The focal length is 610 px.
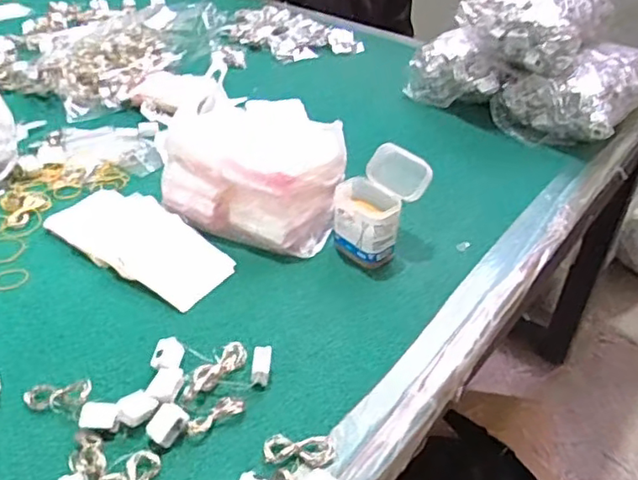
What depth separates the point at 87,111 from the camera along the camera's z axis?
0.807 metres

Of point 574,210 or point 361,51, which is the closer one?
point 574,210

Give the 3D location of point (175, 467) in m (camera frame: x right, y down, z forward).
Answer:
(-0.102, 0.161, 0.437)

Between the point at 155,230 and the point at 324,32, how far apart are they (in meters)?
0.634

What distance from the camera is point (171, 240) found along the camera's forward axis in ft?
2.028

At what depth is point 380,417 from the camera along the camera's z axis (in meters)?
0.476

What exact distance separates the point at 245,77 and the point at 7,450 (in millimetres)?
708

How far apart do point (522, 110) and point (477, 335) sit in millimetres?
421

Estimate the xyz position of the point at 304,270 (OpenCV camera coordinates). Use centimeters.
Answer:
(-1.4, 3.1, 61.6)

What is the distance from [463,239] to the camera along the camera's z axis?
0.666 metres

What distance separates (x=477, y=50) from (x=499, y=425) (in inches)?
21.69

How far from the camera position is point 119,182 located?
73.1 cm

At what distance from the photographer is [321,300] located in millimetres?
583

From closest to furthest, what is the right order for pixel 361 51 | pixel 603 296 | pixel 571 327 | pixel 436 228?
1. pixel 436 228
2. pixel 361 51
3. pixel 571 327
4. pixel 603 296

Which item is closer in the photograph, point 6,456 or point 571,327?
point 6,456

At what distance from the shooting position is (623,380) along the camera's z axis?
128.5 cm

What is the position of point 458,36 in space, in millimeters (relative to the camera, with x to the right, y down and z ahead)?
(206, -300, 896)

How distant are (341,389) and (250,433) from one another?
0.271 ft

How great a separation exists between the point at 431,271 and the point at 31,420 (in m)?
0.379

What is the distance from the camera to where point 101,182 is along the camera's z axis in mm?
727

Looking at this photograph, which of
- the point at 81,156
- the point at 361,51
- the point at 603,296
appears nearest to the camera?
the point at 81,156

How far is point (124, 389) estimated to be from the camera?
0.487 m

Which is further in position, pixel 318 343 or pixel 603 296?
pixel 603 296
